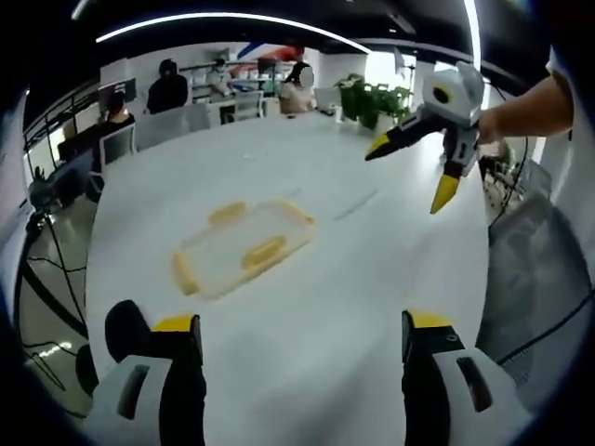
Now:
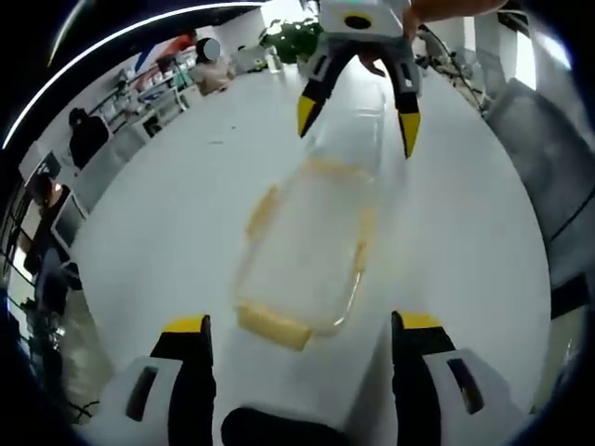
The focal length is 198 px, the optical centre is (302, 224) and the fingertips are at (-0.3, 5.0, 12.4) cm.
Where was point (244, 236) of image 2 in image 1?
[207, 222]
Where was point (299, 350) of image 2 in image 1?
[186, 296]
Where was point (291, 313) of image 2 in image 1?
[198, 276]
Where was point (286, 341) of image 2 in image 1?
[184, 287]
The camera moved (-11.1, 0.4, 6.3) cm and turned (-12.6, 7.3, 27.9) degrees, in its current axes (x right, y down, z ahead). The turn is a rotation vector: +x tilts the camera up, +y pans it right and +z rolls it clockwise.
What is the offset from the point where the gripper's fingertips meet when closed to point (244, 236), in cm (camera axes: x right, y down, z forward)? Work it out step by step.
Same point in image 1: (207, 222)
Lens distortion: too large to triangulate
Depth: about 20.4 cm
Right of the camera = (x - centre x) * depth / focal length = (244 - 302) * 20.4 / 198 = -6.0 cm
Down from the camera = (y - centre y) * depth / focal length = (236 - 224) * 20.4 / 198 = 1.2 cm
From the fingertips = (right, down, depth) - fingertips = (-6.0, 1.2, 20.4) - (-0.3, 5.0, 12.4) = (-5.7, -3.8, 8.0) cm
Would the fingertips close on that exact spot? no
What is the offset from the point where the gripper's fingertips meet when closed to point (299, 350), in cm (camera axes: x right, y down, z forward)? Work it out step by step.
Same point in image 1: (186, 296)
Lens distortion: too large to triangulate
Depth: about 13.0 cm
Right of the camera: about -0.2 cm
Down from the camera: about 9.7 cm
From the fingertips = (right, down, depth) - fingertips = (-0.2, 9.7, 13.0) - (-0.3, 5.0, 12.4) = (0.1, 4.7, 0.6) cm
Would the fingertips close on that exact spot? no
